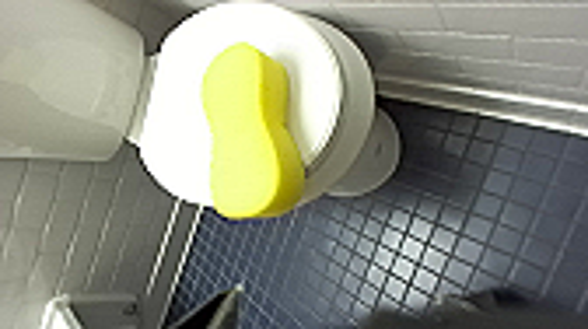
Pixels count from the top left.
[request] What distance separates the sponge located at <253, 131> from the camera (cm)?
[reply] 37.7 centimetres
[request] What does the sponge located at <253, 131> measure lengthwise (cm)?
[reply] 22.4 centimetres
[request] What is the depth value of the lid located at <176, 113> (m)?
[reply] 0.604 metres
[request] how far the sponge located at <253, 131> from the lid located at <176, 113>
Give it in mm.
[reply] 294 millimetres
